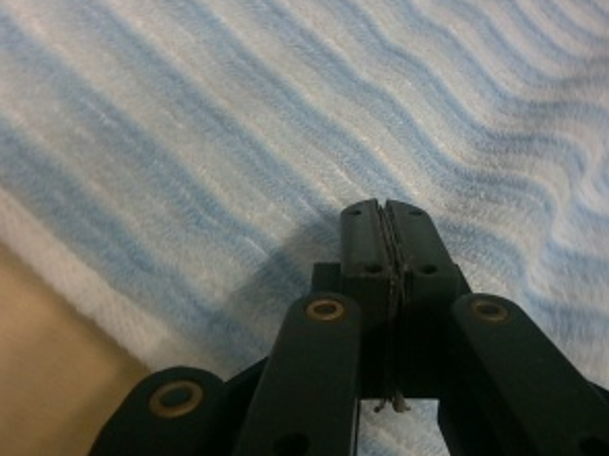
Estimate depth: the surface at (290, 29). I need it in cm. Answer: The depth is 13.4 cm.
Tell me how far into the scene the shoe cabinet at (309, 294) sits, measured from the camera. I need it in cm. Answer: I can't spot any shoe cabinet.
